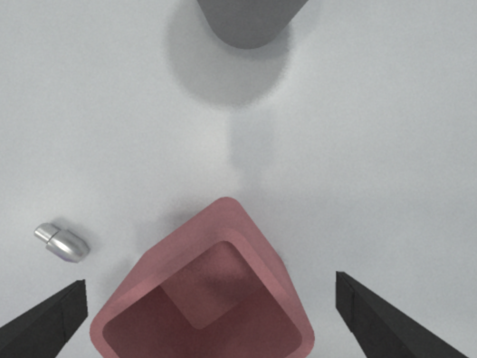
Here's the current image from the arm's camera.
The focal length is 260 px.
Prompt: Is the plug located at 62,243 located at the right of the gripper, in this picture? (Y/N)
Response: N

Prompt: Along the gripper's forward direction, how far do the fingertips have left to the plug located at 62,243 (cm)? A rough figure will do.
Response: around 7 cm

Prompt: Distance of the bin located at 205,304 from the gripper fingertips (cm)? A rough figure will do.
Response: around 10 cm

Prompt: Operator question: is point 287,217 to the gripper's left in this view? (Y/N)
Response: N

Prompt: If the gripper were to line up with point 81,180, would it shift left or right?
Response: left

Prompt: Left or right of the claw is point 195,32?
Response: left

